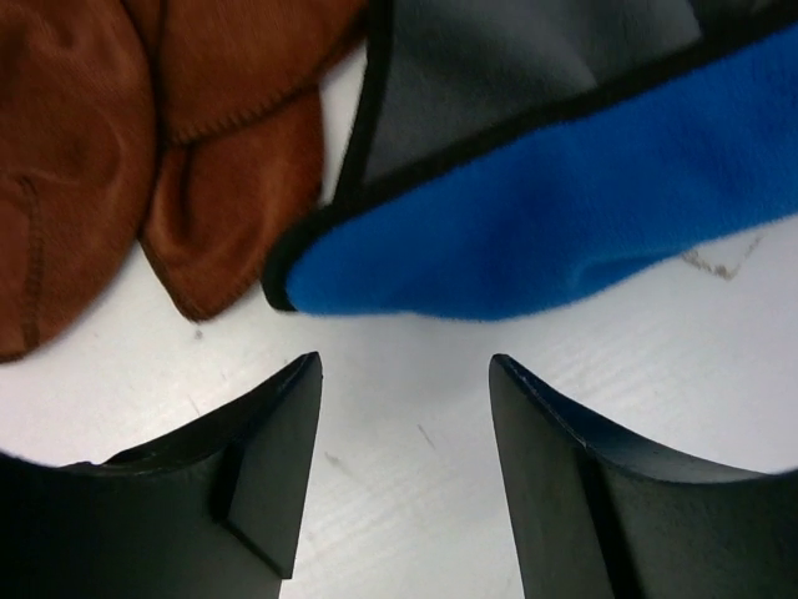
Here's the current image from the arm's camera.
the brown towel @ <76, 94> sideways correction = Left 11 cm
